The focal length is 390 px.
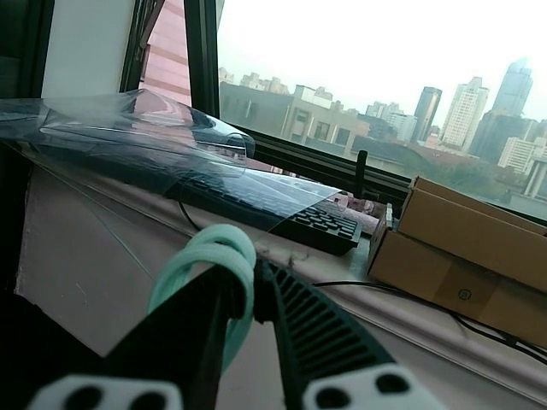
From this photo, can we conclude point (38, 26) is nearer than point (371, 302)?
No

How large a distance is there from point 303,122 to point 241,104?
11.2 cm

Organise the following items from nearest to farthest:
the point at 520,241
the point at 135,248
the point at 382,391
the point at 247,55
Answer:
the point at 382,391 → the point at 520,241 → the point at 135,248 → the point at 247,55

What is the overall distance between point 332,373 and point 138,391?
3.9 centimetres

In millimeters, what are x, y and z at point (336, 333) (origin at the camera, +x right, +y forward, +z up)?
(16, 95, -33)

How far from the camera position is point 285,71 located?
0.618 m

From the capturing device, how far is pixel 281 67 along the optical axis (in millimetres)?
617

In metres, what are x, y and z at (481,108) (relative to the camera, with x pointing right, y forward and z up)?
(0.293, 0.543, 0.128)

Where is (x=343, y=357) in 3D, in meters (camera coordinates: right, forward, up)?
(0.016, 0.087, -0.035)

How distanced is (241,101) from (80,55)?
245 millimetres

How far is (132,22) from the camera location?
59.7 centimetres

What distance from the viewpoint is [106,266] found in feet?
1.573

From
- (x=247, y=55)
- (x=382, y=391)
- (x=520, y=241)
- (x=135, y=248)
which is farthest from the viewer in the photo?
(x=247, y=55)

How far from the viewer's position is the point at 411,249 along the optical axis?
0.312 metres

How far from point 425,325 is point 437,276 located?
0.041 metres

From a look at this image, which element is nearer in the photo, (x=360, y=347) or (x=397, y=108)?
(x=360, y=347)

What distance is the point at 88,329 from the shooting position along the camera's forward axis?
1.676ft

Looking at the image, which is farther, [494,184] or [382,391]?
[494,184]

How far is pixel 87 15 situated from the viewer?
1.755ft

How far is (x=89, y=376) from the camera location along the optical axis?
0.077 m

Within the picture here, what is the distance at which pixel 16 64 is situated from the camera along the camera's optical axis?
498 mm

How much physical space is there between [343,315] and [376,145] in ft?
1.736

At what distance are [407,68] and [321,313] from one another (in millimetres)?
539
